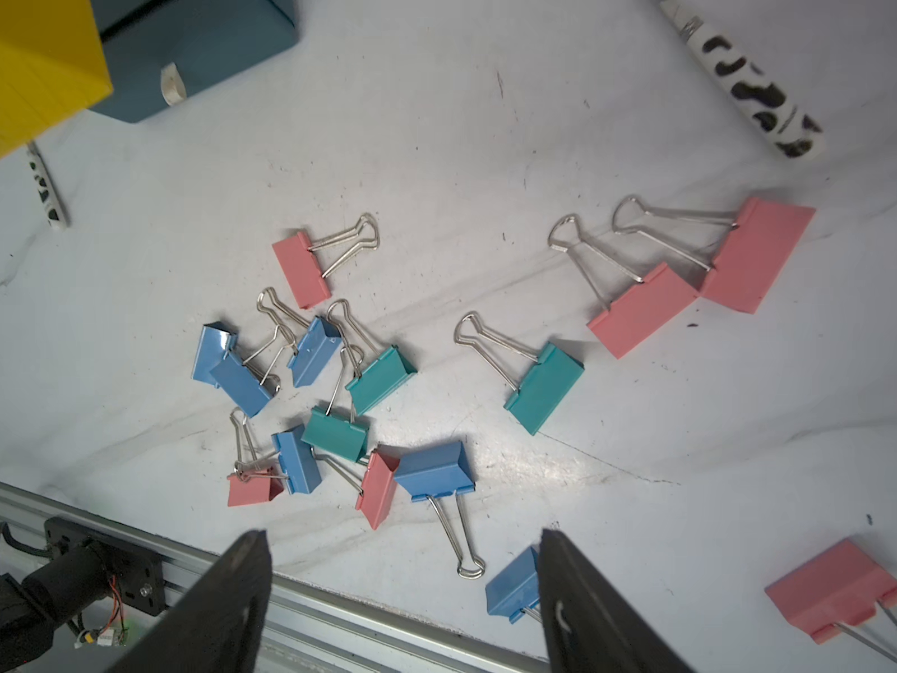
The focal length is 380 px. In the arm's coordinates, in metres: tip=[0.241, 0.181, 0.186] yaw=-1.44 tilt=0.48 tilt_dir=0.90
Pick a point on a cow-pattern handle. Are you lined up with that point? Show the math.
Cow-pattern handle: at (785, 124)
Where the gripper would land: (492, 386)
Gap right in the image ≈ 0.136 m
Gap up in the image ≈ 0.134 m
Image right, in the arm's axes = (cos(yaw), sin(yaw)) = (cos(-1.44), sin(-1.44)) = (0.130, -0.991)
Image up, in the arm's axes = (-sin(yaw), cos(yaw)) = (0.991, 0.130)
Move = gap right * image right + gap up * image up = 0.136 * (0.130, -0.991) + 0.134 * (0.991, 0.130) = (0.150, -0.117) m
Goal = tip + move = (0.241, 0.181) + (0.150, -0.117) = (0.391, 0.064) m
Distance to move = sqrt(0.150^2 + (-0.117)^2) = 0.190 m
Lined up (within 0.02 m)? 0.190 >= 0.02, so no
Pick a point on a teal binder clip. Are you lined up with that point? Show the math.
Teal binder clip: at (549, 379)
Where the gripper would land: (492, 386)
Gap right in the image ≈ 0.034 m
Gap up in the image ≈ 0.009 m
Image right, in the arm's axes = (cos(yaw), sin(yaw)) = (cos(-1.44), sin(-1.44)) = (0.130, -0.991)
Image up, in the arm's axes = (-sin(yaw), cos(yaw)) = (0.991, 0.130)
Move = gap right * image right + gap up * image up = 0.034 * (0.130, -0.991) + 0.009 * (0.991, 0.130) = (0.013, -0.033) m
Goal = tip + move = (0.241, 0.181) + (0.013, -0.033) = (0.254, 0.148) m
Distance to move = sqrt(0.013^2 + (-0.033)^2) = 0.035 m
Lined up (within 0.02 m)? 0.035 >= 0.02, so no
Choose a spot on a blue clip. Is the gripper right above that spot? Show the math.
Blue clip: at (512, 592)
Where the gripper would land: (492, 386)
Gap right in the image ≈ 0.018 m
Gap up in the image ≈ -0.129 m
Image right, in the arm's axes = (cos(yaw), sin(yaw)) = (cos(-1.44), sin(-1.44)) = (0.130, -0.991)
Image up, in the arm's axes = (-sin(yaw), cos(yaw)) = (0.991, 0.130)
Move = gap right * image right + gap up * image up = 0.018 * (0.130, -0.991) + (-0.129) * (0.991, 0.130) = (-0.125, -0.035) m
Goal = tip + move = (0.241, 0.181) + (-0.125, -0.035) = (0.116, 0.146) m
Distance to move = sqrt((-0.125)^2 + (-0.035)^2) = 0.130 m
Lined up (within 0.02 m)? 0.130 >= 0.02, so no
